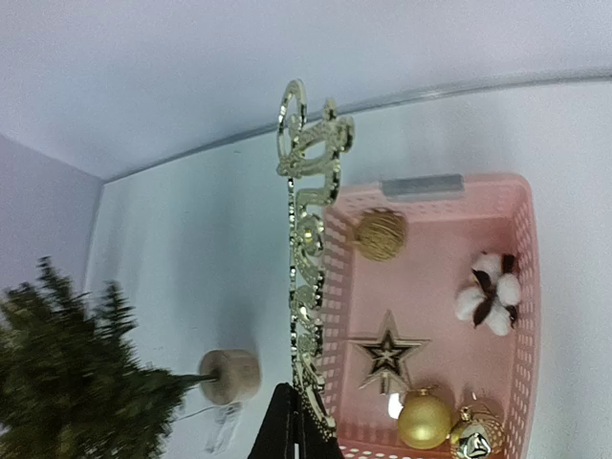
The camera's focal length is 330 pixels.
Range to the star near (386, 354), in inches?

13.3 inches

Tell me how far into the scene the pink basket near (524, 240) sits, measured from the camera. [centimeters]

25.4 centimeters

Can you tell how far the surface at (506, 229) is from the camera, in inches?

12.2 inches

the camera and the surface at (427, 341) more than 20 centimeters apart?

yes

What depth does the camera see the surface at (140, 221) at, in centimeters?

63.4 centimeters

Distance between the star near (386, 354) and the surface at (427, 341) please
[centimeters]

4.8 centimeters

